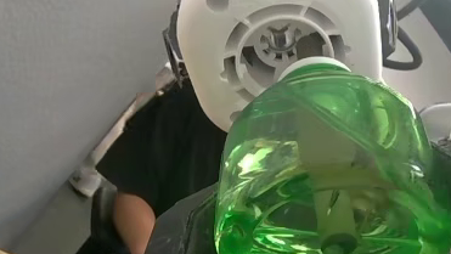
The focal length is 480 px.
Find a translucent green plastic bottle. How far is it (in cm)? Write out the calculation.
Location: (336, 216)
Opposite edges: (215, 227), (430, 153)
Apparent span = sqrt((430 - 215)**2 + (227 - 153)**2) = 227 px
Real span ~ 4.1 cm
Distance = focal length * real span / apparent span = 480 * 4.1 / 227 = 8.7 cm
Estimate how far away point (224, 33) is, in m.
0.13
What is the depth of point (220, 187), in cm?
8.7
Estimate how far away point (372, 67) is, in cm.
14.1
